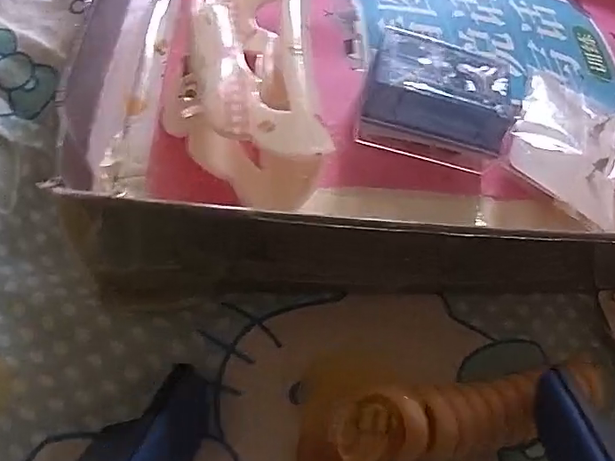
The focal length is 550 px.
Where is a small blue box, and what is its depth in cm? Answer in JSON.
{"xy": [431, 91], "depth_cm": 14.6}
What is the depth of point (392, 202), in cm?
15.4
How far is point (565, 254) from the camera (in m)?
0.124
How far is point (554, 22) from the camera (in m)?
0.225
